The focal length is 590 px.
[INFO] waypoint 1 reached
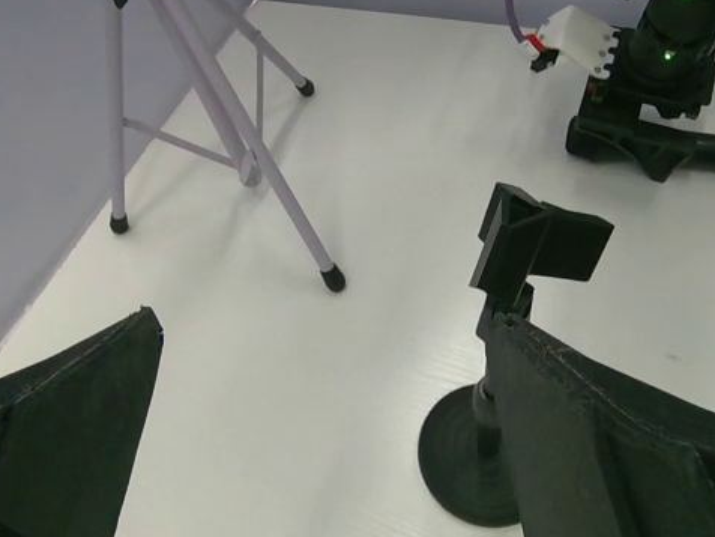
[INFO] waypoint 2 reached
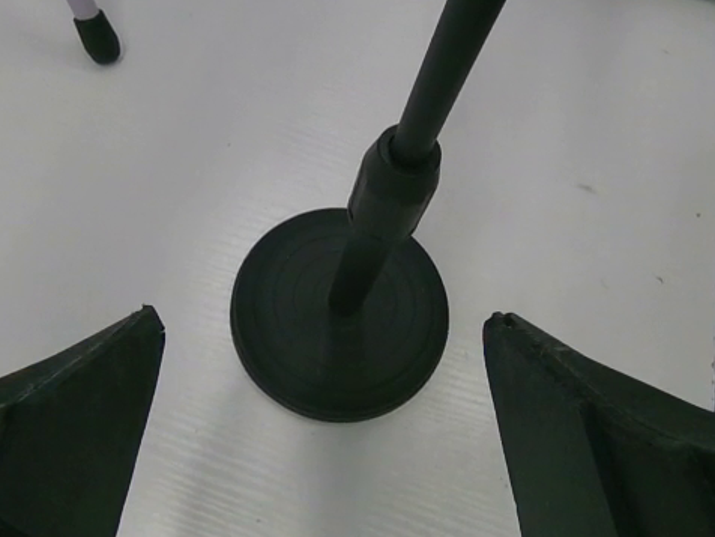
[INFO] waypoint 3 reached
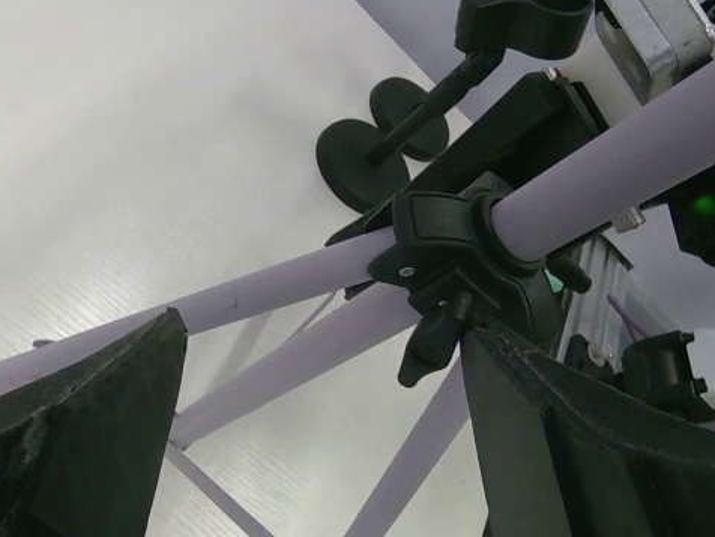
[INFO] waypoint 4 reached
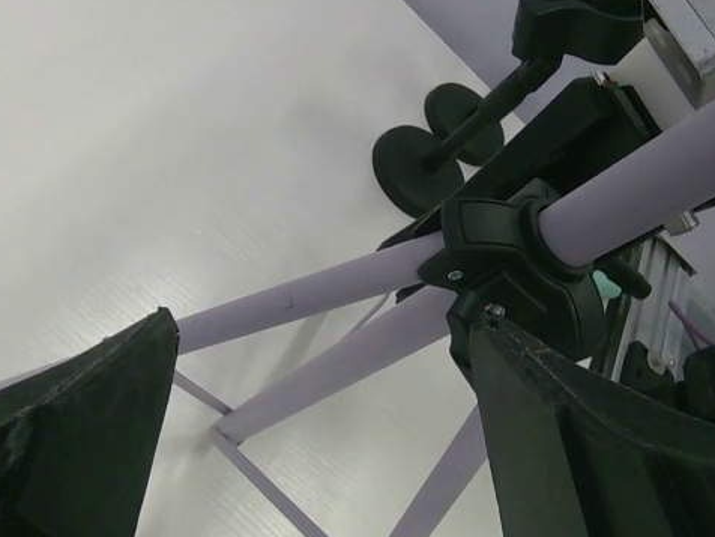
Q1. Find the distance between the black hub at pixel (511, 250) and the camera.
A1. about 16.7 cm

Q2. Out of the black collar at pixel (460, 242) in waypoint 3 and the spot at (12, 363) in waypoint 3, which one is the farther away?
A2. the spot at (12, 363) in waypoint 3

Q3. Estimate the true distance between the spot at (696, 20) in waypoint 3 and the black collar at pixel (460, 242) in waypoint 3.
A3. about 12.6 cm

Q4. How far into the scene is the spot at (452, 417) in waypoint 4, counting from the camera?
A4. about 50.9 cm

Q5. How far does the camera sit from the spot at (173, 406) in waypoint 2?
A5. about 27.3 cm

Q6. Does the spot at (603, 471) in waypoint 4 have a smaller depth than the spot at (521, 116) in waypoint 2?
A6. yes

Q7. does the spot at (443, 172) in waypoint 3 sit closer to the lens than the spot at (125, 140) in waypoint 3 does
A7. yes

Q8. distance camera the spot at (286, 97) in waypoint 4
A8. about 56.0 cm

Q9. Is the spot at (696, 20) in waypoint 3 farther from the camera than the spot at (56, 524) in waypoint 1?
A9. yes

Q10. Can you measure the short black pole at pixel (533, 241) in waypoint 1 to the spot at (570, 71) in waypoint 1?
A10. about 55.2 cm

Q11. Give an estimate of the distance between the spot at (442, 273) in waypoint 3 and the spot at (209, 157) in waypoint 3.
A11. about 38.1 cm

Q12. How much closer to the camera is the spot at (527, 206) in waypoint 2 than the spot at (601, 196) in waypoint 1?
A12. 23.4 cm

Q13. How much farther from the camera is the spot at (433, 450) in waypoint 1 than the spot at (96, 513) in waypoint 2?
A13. 36.1 cm

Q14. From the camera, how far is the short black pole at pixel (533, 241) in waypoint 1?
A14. about 20.2 cm

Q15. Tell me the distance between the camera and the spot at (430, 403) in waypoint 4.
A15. about 50.2 cm

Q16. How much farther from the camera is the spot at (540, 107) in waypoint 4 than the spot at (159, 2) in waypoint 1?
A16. 33.3 cm

